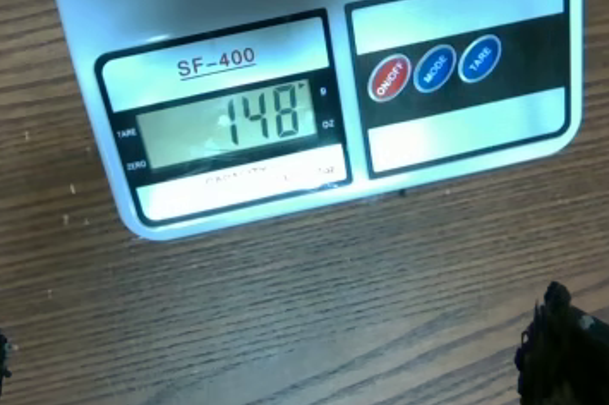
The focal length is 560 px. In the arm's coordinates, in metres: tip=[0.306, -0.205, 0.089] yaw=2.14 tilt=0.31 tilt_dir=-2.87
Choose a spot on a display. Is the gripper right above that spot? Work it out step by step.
Display: pixel (256, 119)
Where the gripper would land: (248, 194)
Error right in the image ~ 0.002 m
Error up in the image ~ 0.025 m
Image right, in the arm's axes = (cos(yaw), sin(yaw)) = (cos(2.14), sin(2.14)) = (-0.539, 0.842)
Image up, in the arm's axes = (-sin(yaw), cos(yaw)) = (-0.842, -0.539)
Move = error right * image right + error up * image up = 0.002 * (-0.539, 0.842) + 0.025 * (-0.842, -0.539) = (-0.022, -0.012) m
New position = tip + move = (0.306, -0.205) + (-0.022, -0.012) = (0.284, -0.217) m
Length of the move = sqrt((-0.022)**2 + (-0.012)**2) = 0.025 m
Lined up (within 0.02 m)? 0.025 >= 0.02, so no
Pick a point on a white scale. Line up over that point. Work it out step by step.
White scale: pixel (285, 102)
Where the gripper would land: (248, 194)
Error right in the image ~ 0.011 m
Error up in the image ~ 0.030 m
Image right, in the arm's axes = (cos(yaw), sin(yaw)) = (cos(2.14), sin(2.14)) = (-0.539, 0.842)
Image up, in the arm's axes = (-sin(yaw), cos(yaw)) = (-0.842, -0.539)
Move = error right * image right + error up * image up = 0.011 * (-0.539, 0.842) + 0.030 * (-0.842, -0.539) = (-0.031, -0.007) m
New position = tip + move = (0.306, -0.205) + (-0.031, -0.007) = (0.275, -0.212) m
Length of the move = sqrt((-0.031)**2 + (-0.007)**2) = 0.032 m
Lined up to begin with (within 0.02 m)? 0.032 >= 0.02, so no
